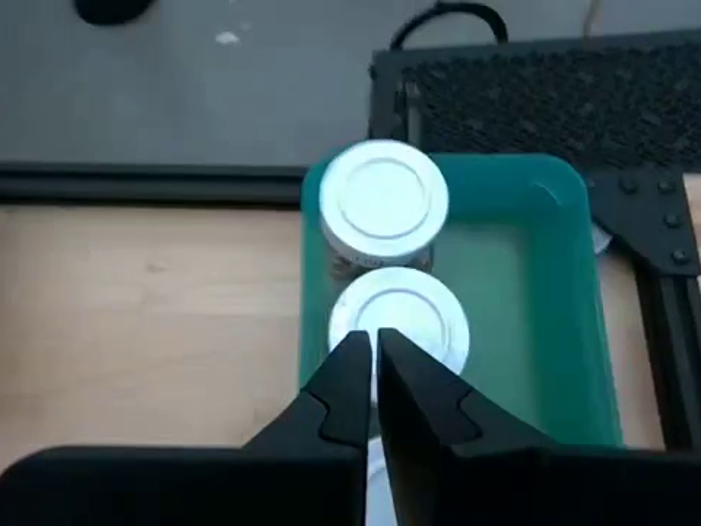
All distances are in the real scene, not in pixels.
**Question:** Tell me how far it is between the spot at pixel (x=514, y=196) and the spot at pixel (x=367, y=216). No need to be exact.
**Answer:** 12 centimeters

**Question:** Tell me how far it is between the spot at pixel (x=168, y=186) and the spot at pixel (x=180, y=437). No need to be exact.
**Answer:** 14 centimeters

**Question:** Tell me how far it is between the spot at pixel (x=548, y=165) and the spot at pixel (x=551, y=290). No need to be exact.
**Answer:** 6 centimeters

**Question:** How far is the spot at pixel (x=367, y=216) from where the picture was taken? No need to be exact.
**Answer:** 16 centimeters

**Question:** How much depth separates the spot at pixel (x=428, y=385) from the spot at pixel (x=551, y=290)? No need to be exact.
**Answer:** 16 centimeters

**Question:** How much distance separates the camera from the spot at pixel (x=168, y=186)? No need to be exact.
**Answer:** 27 centimeters

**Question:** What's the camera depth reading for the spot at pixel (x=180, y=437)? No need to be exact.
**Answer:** 24 centimeters

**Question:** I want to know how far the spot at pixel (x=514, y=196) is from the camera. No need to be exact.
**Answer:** 24 centimeters

